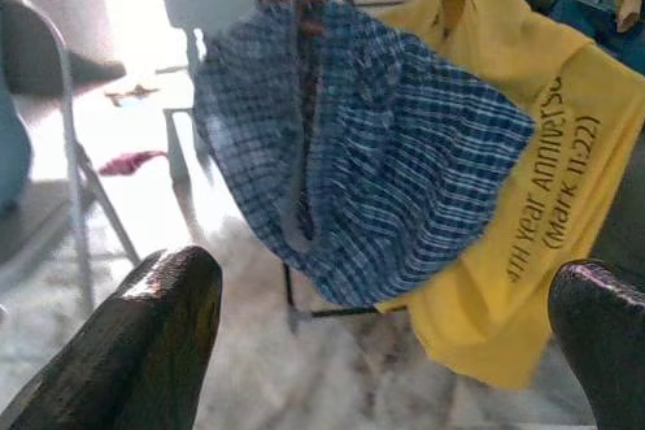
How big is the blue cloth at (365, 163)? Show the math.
True size: about 37.9 cm
Edges: (207, 59), (477, 237)
Size in pixels = sqrt((477 - 207)^2 + (237 - 59)^2) = 323 px
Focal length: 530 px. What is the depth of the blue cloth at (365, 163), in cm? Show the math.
Depth = focal length * true size / size in pixels = 530 * 37.9 / 323 = 62.2 cm
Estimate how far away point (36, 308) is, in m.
1.238
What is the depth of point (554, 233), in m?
0.573
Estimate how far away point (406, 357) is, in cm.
106.5
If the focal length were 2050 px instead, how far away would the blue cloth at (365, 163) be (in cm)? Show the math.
Depth = focal length * true size / size in pixels = 2050 * 37.9 / 323 = 240.5 cm
